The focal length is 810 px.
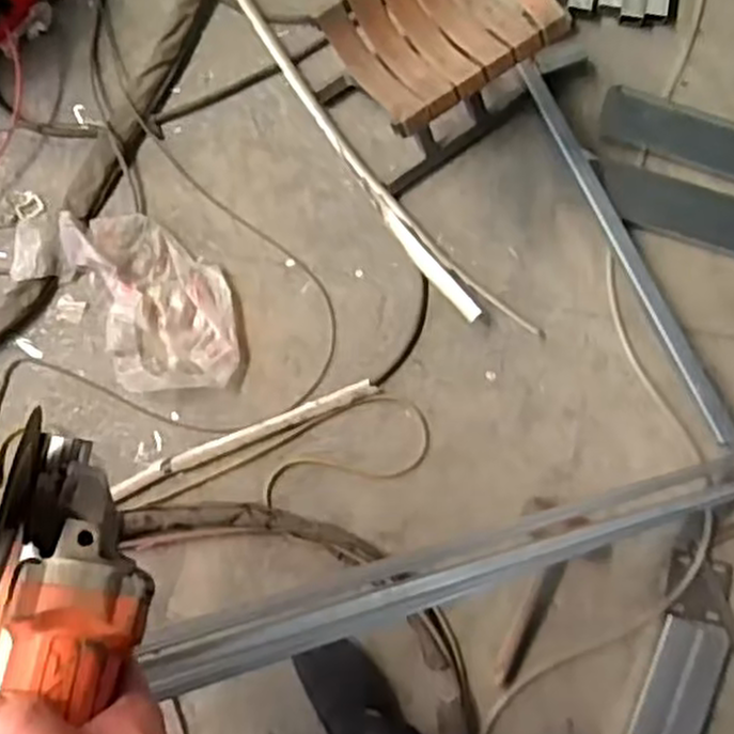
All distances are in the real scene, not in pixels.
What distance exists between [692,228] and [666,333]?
26.4 centimetres

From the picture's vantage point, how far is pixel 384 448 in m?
1.334

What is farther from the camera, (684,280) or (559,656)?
(684,280)

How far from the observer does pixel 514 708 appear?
1299 mm

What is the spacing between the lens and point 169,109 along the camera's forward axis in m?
1.374

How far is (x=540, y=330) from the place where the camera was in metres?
1.354

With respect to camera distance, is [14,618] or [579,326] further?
[579,326]

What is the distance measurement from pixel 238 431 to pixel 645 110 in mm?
878

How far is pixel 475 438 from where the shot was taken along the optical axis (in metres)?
1.345

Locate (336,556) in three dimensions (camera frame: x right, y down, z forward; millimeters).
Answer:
(-49, 285, 1274)

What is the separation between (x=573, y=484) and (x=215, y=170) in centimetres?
79.6

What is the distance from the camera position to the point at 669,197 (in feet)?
4.705

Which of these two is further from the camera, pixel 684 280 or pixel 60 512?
pixel 684 280

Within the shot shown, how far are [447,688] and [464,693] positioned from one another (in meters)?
0.058

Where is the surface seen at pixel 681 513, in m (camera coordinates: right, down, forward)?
(0.479, 0.219, 1.283)

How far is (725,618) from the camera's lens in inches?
52.13

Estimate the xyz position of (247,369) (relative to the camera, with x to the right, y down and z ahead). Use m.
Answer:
(-0.199, 0.001, 1.341)

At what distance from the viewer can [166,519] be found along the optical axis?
4.193 feet

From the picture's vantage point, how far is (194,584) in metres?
1.295

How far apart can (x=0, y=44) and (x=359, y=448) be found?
931 millimetres

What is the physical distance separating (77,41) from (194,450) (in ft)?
2.496

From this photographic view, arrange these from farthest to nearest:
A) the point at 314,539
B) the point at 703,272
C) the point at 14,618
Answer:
the point at 703,272 → the point at 314,539 → the point at 14,618

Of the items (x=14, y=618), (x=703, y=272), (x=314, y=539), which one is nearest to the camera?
(x=14, y=618)
